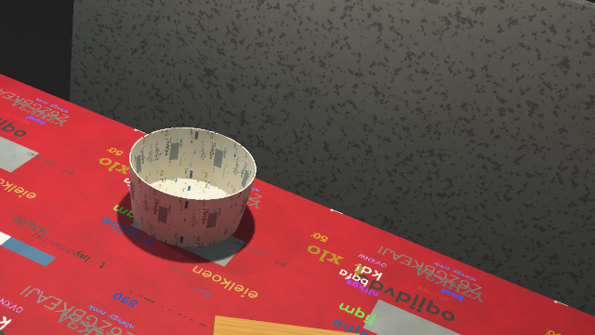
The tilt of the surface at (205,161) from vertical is 7 deg.
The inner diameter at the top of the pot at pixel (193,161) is 0.15 metres.
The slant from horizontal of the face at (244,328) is 0 deg.
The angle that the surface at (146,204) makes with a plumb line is 6 deg.
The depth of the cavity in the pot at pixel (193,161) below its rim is 0.07 metres.
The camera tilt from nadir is 57 deg.
